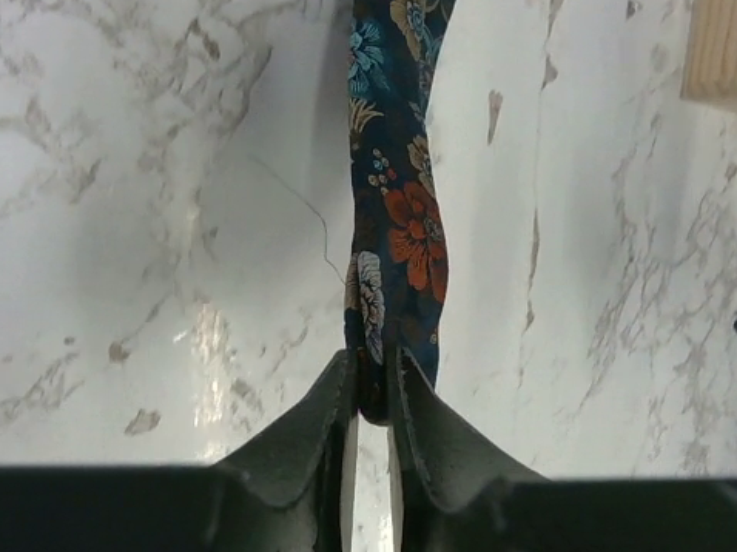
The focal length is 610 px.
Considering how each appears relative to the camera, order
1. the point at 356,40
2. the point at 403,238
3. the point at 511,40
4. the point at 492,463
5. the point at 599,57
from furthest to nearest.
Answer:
the point at 599,57, the point at 511,40, the point at 356,40, the point at 403,238, the point at 492,463

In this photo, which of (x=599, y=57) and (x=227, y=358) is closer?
(x=227, y=358)

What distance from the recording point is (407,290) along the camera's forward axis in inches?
5.72

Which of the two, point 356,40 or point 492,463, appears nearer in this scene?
point 492,463

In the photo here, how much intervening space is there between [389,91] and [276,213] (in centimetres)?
6.3

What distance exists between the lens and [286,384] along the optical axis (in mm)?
220

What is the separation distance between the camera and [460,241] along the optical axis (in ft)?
0.82

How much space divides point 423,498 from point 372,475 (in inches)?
7.52

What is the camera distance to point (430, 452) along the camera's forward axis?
0.08 m

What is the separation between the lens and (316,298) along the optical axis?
0.22 meters

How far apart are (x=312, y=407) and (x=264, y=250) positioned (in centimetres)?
11.2

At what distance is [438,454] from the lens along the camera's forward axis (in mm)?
84

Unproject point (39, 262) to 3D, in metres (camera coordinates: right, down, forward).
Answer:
(-0.094, -0.004, 0.173)

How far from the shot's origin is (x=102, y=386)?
0.19 m

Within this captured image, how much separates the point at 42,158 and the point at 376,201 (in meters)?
0.10

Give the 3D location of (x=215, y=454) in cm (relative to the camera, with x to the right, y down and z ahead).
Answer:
(-5.4, 6.2, 21.0)

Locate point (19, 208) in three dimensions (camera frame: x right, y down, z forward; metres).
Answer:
(-0.097, -0.019, 0.168)

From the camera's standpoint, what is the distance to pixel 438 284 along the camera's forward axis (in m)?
0.15

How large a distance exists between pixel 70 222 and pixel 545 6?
203 mm

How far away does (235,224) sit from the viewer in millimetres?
200

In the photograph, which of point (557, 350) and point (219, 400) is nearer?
point (219, 400)

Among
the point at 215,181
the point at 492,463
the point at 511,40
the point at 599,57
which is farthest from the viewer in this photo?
the point at 599,57

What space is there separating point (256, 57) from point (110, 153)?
0.180 feet
